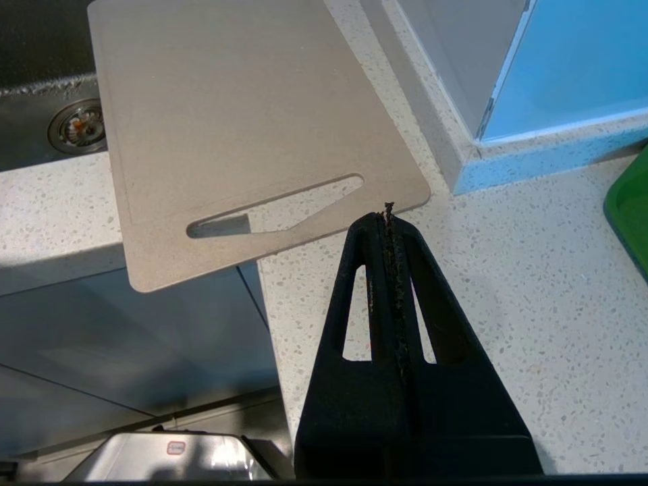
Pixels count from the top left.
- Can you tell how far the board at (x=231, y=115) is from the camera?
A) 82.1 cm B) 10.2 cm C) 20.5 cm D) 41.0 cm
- D) 41.0 cm
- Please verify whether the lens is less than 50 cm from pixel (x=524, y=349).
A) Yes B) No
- A) Yes
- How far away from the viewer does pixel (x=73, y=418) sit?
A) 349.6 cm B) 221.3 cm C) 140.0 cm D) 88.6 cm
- D) 88.6 cm
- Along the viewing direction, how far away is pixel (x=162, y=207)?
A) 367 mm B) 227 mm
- A) 367 mm
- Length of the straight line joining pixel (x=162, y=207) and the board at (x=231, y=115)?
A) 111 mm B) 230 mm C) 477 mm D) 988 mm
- A) 111 mm
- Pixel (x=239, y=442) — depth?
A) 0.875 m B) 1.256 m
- A) 0.875 m
